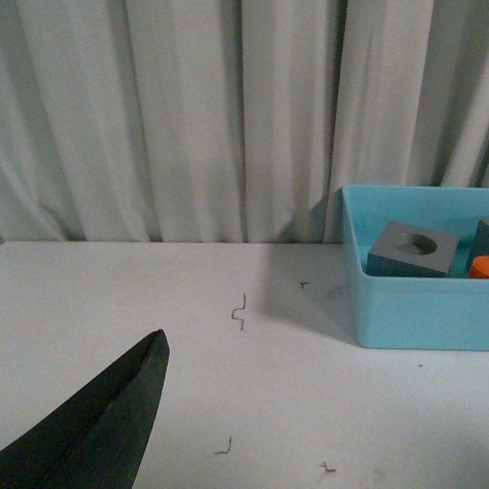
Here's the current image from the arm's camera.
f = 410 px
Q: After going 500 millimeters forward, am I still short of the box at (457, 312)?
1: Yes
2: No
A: 2
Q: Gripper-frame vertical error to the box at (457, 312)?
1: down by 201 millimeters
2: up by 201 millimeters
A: 1
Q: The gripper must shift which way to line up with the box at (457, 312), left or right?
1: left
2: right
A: 2
